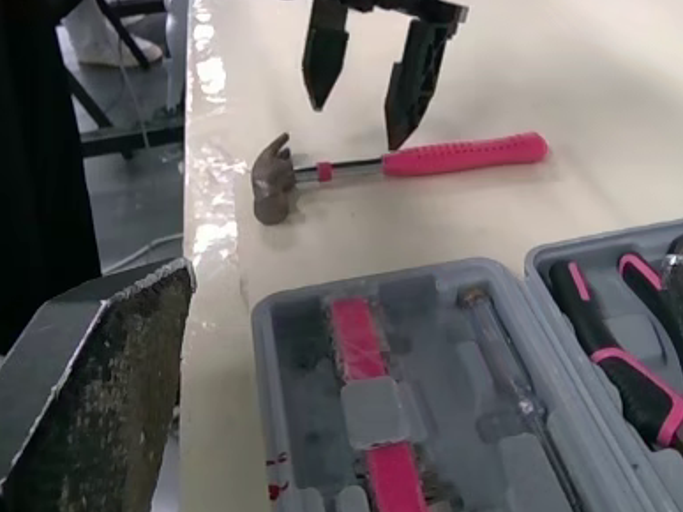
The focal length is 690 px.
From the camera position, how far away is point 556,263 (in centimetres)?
32.0

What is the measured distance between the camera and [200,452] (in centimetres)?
28.0

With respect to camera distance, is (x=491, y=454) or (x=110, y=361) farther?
(x=491, y=454)

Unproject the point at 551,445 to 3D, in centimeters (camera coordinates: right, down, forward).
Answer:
(7.7, 6.9, 25.0)

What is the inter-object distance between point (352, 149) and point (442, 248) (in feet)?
0.374

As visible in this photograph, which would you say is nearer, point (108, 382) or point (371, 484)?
point (108, 382)

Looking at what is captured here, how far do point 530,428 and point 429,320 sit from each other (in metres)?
0.068

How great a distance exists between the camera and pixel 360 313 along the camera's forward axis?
30.1 cm

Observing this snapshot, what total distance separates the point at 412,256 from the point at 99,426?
30.5 cm

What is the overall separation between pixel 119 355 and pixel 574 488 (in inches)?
8.11

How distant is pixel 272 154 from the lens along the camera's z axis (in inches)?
15.98

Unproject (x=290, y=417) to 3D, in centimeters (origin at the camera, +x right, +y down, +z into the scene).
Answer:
(-2.0, 6.3, 27.1)

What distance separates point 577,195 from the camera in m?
0.400

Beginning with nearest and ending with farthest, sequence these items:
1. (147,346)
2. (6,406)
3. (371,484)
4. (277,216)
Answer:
(6,406), (147,346), (371,484), (277,216)

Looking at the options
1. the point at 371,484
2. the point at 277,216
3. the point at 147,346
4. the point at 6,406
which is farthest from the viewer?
the point at 277,216

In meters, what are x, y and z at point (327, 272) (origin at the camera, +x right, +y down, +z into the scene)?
(-0.008, 0.009, 0.364)

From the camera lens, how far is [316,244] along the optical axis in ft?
1.249

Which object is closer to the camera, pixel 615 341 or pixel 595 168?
pixel 615 341

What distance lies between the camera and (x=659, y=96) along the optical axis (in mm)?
483

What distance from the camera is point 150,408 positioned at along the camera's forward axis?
8.3 cm

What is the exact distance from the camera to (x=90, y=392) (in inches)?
2.67

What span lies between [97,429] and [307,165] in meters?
0.379
